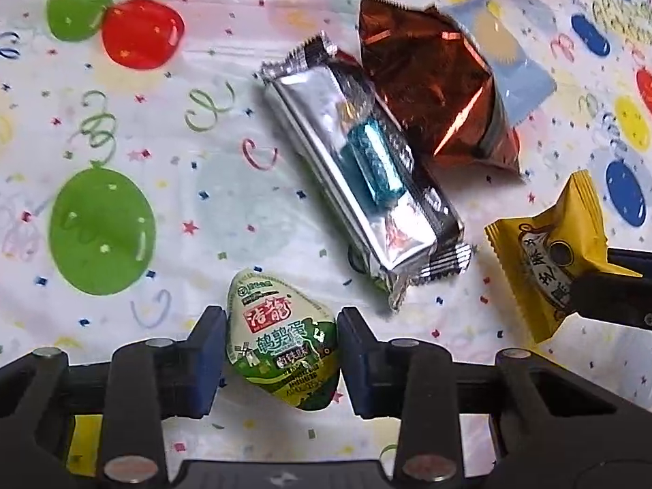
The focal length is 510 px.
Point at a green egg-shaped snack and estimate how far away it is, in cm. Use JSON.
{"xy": [283, 346], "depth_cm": 14.4}
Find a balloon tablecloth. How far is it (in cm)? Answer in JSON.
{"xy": [13, 151], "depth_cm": 19.8}
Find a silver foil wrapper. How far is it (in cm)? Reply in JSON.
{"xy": [355, 166], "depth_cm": 20.6}
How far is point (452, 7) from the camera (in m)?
0.284
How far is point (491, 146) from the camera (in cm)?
21.8
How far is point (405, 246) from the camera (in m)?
0.198
